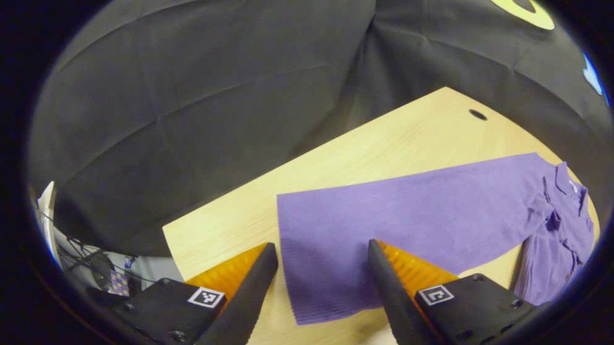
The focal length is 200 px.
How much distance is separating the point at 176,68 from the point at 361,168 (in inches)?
22.11

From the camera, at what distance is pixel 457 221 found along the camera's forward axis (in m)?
0.155

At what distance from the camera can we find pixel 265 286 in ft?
0.367

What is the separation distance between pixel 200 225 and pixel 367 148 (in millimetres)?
231

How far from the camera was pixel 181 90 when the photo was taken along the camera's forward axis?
44.3 centimetres

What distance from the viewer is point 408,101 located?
722 mm

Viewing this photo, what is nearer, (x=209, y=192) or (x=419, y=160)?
(x=419, y=160)

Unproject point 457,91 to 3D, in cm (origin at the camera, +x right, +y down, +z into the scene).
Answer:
(54.2, -33.2, 50.7)

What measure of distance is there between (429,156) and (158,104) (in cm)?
66.4

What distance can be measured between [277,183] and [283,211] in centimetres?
4.5

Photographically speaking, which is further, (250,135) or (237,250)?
(250,135)

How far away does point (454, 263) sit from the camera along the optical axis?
0.404ft

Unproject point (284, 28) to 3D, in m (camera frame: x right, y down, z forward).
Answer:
(-0.085, -0.526, 0.478)

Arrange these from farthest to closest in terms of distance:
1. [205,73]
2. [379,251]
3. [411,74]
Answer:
[411,74]
[205,73]
[379,251]

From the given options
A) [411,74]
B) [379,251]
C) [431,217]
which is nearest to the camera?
[379,251]

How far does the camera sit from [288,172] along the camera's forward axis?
22.9 cm

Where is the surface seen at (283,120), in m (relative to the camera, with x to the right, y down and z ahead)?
(-0.092, -0.228, 0.735)

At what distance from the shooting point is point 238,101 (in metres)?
0.580

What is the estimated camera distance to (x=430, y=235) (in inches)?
5.89

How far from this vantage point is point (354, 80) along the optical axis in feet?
2.637

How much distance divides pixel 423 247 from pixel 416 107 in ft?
1.096

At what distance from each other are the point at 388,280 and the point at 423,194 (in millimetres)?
131

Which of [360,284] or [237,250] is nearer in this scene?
[360,284]
